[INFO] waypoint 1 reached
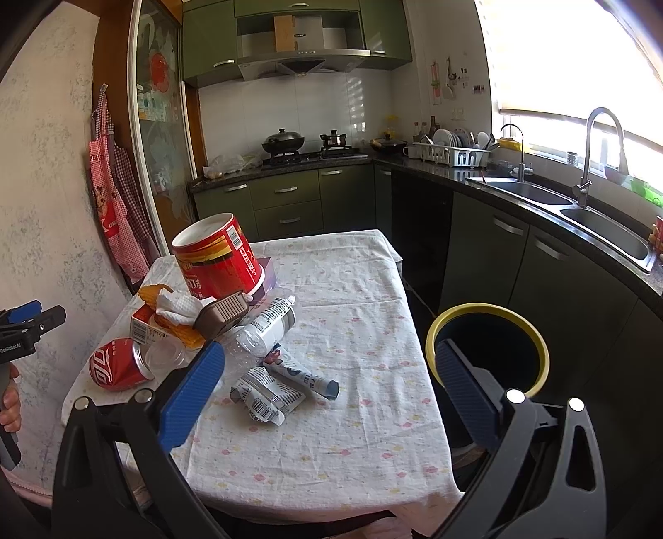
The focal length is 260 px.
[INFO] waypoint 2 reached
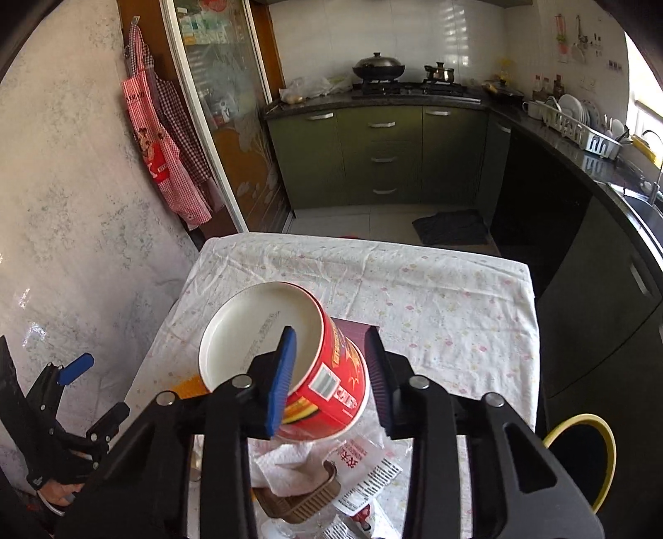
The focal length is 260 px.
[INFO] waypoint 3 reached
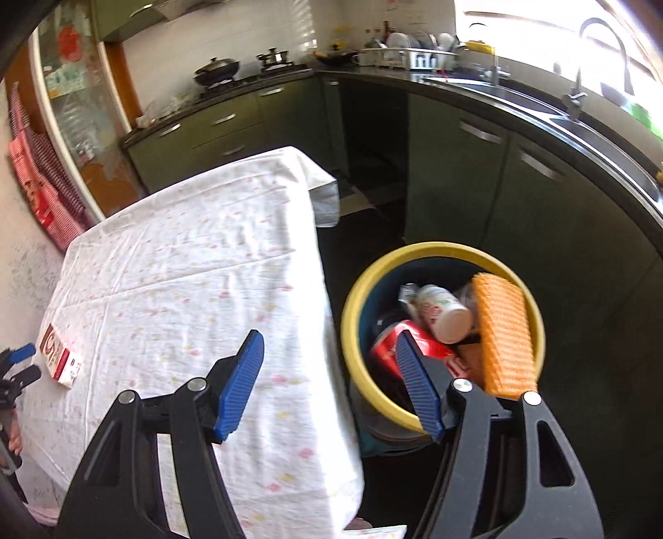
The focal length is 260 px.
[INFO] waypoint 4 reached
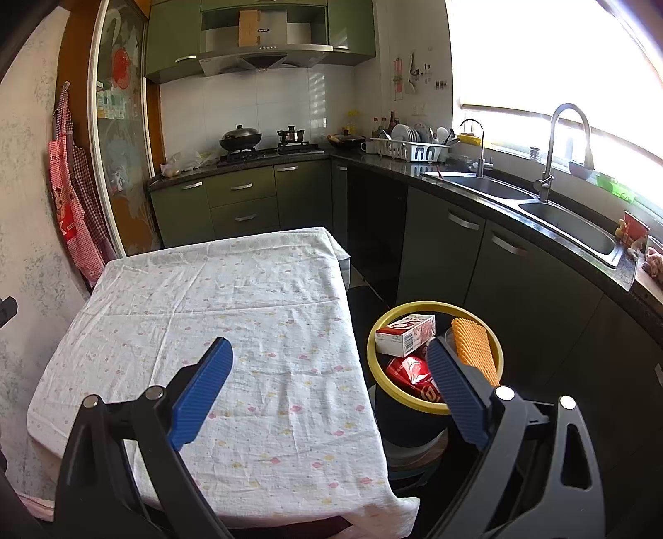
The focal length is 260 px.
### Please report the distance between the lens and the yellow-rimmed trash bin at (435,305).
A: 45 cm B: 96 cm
A: 45 cm

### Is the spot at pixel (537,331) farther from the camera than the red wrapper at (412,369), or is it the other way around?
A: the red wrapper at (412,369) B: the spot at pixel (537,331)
B: the spot at pixel (537,331)

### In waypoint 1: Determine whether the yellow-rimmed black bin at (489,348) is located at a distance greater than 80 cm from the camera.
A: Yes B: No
B: No

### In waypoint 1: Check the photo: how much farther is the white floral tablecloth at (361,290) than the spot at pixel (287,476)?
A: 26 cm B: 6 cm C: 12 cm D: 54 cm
A: 26 cm

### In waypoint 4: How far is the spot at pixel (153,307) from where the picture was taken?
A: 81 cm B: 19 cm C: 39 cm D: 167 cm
C: 39 cm

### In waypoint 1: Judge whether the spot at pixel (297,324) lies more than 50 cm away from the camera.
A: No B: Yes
A: No

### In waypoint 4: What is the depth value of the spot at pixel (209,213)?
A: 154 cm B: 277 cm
A: 154 cm

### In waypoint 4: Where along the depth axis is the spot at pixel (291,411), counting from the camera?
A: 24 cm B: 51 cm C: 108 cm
A: 24 cm

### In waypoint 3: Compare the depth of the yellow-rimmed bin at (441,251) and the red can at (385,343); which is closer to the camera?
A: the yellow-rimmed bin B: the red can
B: the red can

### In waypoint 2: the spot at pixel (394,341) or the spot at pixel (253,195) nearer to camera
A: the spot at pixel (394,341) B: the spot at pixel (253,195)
A: the spot at pixel (394,341)

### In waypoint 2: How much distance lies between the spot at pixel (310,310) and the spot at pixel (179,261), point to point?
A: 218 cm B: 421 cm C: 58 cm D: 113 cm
D: 113 cm

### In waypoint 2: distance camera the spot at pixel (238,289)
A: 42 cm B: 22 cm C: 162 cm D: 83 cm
A: 42 cm

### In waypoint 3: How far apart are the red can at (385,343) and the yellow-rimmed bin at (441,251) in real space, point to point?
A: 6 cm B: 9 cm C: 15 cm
C: 15 cm

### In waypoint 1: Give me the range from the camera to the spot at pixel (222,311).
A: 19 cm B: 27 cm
B: 27 cm

